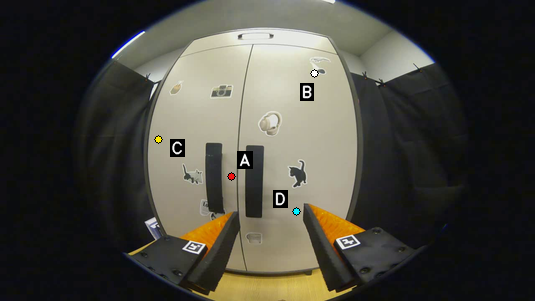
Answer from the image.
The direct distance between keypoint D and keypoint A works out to 0.163 m.
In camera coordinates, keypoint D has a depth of 0.262 m.
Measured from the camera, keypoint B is 0.265 m away.
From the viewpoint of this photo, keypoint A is 0.263 m away.
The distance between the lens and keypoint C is 0.254 m.
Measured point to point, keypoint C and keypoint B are 0.439 m apart.
